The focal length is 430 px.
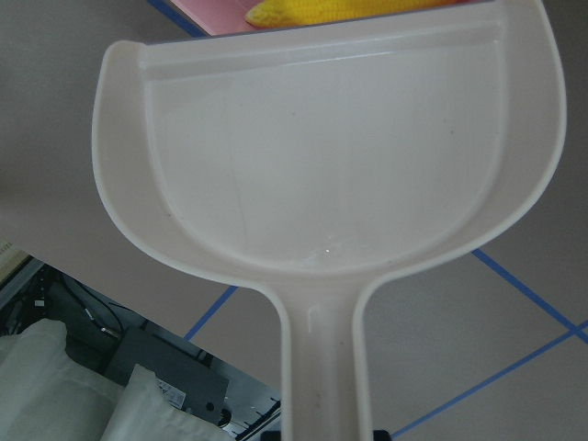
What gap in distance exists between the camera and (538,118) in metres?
0.21

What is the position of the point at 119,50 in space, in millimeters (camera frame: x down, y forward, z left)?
(-94, 234, 96)

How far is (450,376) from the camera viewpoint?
643mm

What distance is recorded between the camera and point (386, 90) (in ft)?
0.77

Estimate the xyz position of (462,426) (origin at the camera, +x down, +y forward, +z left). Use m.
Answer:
(0.336, 0.704, -0.277)

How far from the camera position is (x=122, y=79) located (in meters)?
0.23

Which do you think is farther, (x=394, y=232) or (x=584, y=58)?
(x=584, y=58)

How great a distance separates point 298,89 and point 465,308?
445 millimetres

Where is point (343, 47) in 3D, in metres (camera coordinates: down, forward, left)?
(-0.096, 0.232, -0.026)

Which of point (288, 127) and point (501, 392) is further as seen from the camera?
point (501, 392)

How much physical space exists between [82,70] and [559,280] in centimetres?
60.5

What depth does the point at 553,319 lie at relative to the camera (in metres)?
0.56

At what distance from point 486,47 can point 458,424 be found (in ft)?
2.16

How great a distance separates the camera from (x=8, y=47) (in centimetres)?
43.3

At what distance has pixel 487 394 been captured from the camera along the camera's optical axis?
657 millimetres

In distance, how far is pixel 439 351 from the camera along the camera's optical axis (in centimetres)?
61.8

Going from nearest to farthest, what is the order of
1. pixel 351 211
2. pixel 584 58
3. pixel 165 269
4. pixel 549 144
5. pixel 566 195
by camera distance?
1. pixel 549 144
2. pixel 351 211
3. pixel 584 58
4. pixel 566 195
5. pixel 165 269

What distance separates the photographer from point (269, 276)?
0.674ft

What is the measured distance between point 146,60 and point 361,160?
0.14 metres

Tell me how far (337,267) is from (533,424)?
2.180 ft

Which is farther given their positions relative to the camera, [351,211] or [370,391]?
[370,391]

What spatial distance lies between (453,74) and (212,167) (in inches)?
5.55

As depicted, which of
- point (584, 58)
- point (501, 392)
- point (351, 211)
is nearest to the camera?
point (351, 211)
